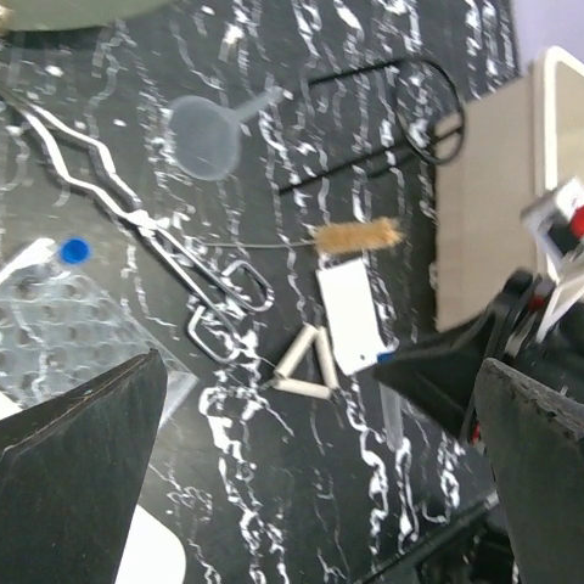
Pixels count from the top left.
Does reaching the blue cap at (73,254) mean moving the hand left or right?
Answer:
left
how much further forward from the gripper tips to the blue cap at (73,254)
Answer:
15.5 centimetres
